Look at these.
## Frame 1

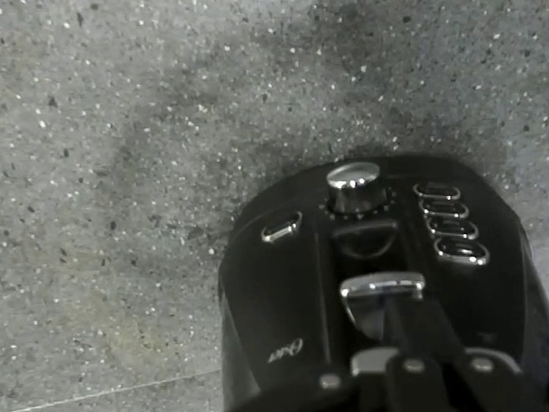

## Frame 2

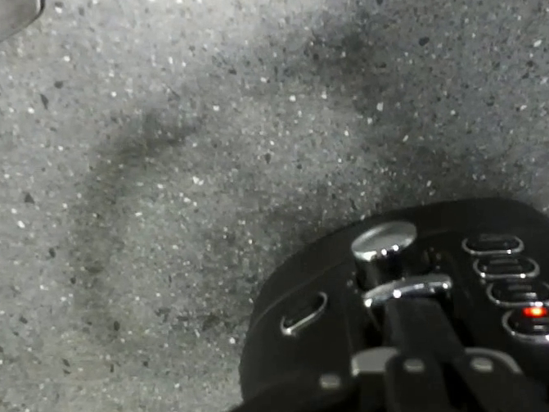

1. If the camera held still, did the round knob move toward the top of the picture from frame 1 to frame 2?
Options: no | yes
no
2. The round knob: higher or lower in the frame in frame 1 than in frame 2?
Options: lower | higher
higher
